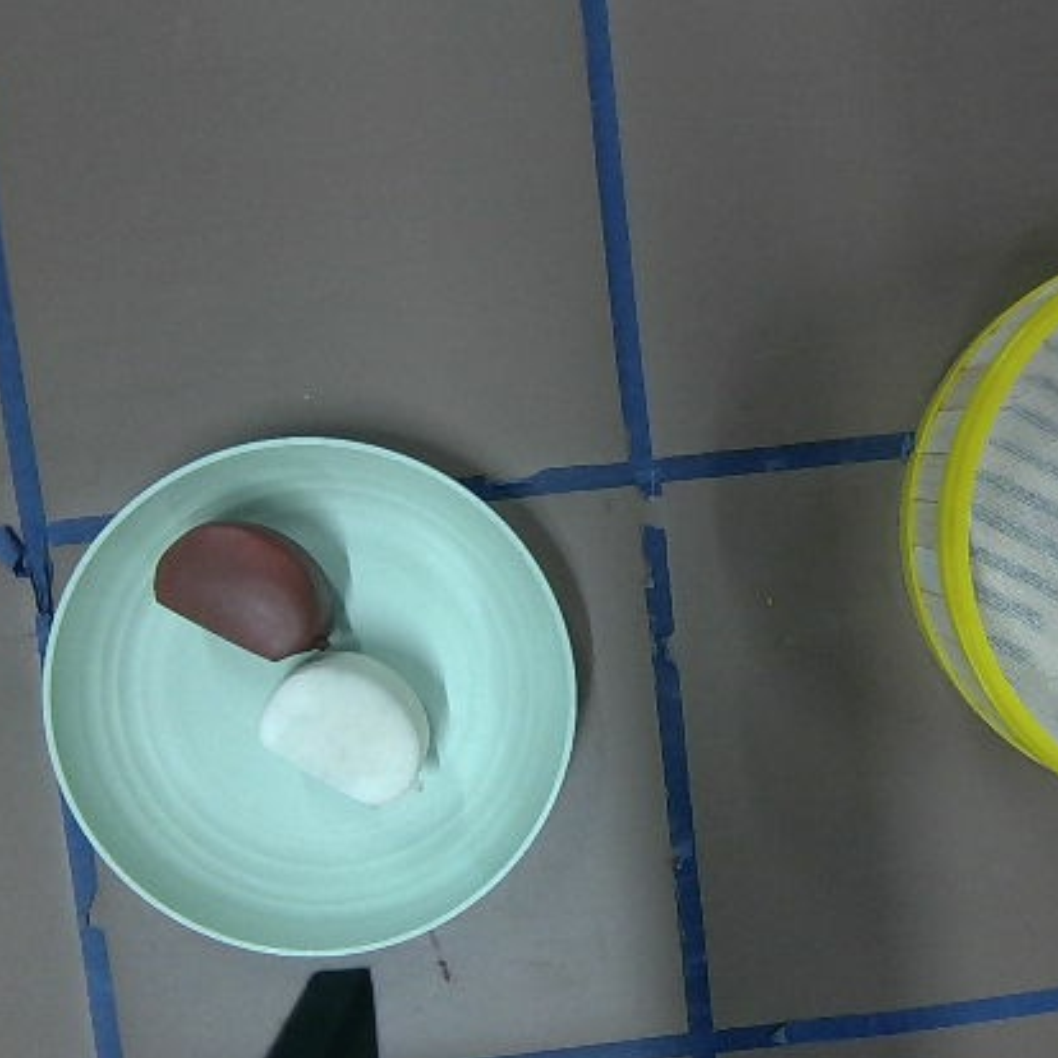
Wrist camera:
Please work out how wide the pale green plate is. I need it in inches. A rough figure will do.
8
